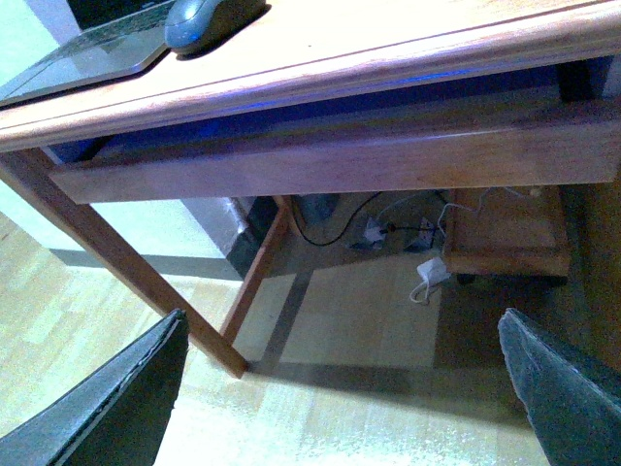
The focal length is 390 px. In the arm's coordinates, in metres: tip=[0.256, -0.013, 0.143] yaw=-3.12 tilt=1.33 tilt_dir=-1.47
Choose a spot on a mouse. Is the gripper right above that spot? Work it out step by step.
Mouse: at (209, 19)
Going straight down, the gripper lands at: (354, 353)
Offset right in the image: about -0.086 m
Offset up in the image: about 0.279 m
Image right, in the arm's axes = (cos(yaw), sin(yaw)) = (cos(-3.12), sin(-3.12)) = (-1.000, -0.022)
Image up, in the arm's axes = (-sin(yaw), cos(yaw)) = (0.022, -1.000)
Move = offset right * image right + offset up * image up = -0.086 * (-1.000, -0.022) + 0.279 * (0.022, -1.000) = (0.092, -0.277) m
Target = tip + move = (0.256, -0.013) + (0.092, -0.277) = (0.348, -0.290) m
Length of the move = sqrt(0.092^2 + (-0.277)^2) = 0.292 m
Lined up (within 0.02 m)? 0.292 >= 0.02, so no
